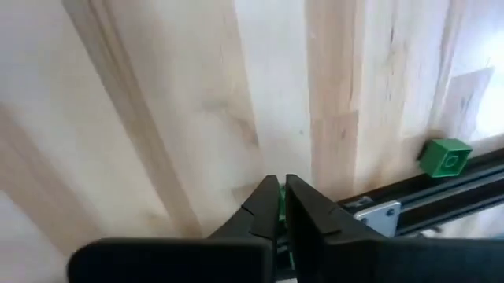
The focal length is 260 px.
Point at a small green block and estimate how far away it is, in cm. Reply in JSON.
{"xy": [443, 159], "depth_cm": 22.4}
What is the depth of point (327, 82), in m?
0.18
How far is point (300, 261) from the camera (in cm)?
8.0
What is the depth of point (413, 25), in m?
0.17
